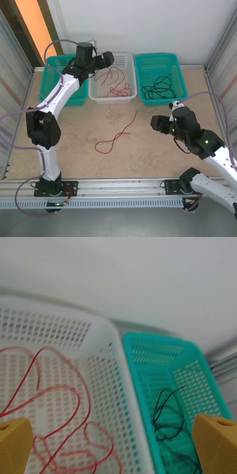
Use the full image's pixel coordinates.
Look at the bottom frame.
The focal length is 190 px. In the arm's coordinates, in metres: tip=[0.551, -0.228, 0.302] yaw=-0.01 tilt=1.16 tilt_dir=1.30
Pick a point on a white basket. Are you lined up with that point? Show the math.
White basket: at (102, 361)
Spot straight below the gripper: (17, 470)
Offset right in the image ~ 0.100 m
Offset up in the image ~ 0.194 m
Image right, in the arm's axes = (cos(yaw), sin(yaw)) = (cos(-0.01), sin(-0.01)) = (1.000, -0.010)
Image up, in the arm's axes = (-sin(yaw), cos(yaw)) = (0.010, 1.000)
Move = offset right * image right + offset up * image up = 0.100 * (1.000, -0.010) + 0.194 * (0.010, 1.000) = (0.102, 0.193) m
Target = tip + move = (0.551, -0.228) + (0.102, 0.193) = (0.653, -0.035) m
Length of the move = sqrt(0.102**2 + 0.193**2) = 0.218 m
Lined up (within 0.02 m)? 0.218 >= 0.02, so no
